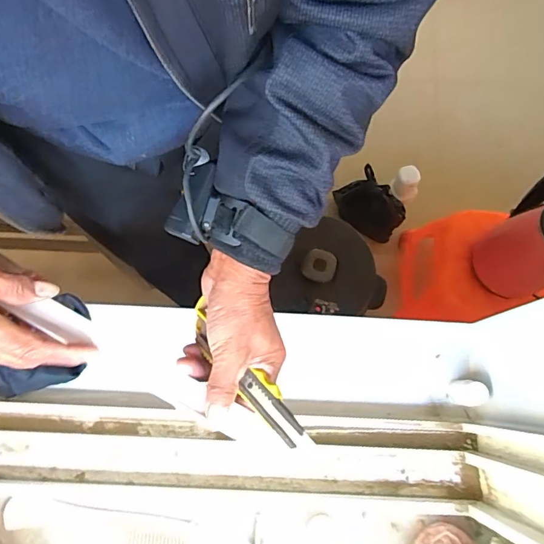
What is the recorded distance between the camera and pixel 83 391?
1.693 feet

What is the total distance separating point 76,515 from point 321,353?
0.31m

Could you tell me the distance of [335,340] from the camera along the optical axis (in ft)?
1.82

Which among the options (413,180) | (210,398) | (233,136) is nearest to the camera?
(233,136)

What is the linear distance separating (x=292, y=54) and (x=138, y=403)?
39.6 centimetres

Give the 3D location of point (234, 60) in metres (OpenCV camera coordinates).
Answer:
(-0.026, -0.144, 0.306)

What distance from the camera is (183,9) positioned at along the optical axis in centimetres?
24.4

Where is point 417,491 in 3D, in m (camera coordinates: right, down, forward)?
(0.159, 0.238, 0.507)

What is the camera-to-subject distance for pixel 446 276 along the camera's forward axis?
108.4cm

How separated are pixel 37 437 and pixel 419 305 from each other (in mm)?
901

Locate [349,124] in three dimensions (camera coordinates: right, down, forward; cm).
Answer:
(5.7, -10.9, 33.3)

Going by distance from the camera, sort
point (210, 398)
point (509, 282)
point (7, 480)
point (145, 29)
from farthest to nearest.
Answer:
point (509, 282) → point (7, 480) → point (210, 398) → point (145, 29)

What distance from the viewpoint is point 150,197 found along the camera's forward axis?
0.68 metres

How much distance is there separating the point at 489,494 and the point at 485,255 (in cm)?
64.3

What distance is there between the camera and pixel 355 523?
1.644 ft

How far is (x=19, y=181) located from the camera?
1.181ft

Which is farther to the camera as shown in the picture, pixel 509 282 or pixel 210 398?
pixel 509 282

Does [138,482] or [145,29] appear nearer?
[145,29]

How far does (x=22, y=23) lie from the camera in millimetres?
250

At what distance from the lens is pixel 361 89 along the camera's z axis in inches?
12.41

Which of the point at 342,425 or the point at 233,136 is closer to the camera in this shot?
the point at 233,136

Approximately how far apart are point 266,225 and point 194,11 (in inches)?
6.09

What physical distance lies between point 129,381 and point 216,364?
0.639 feet
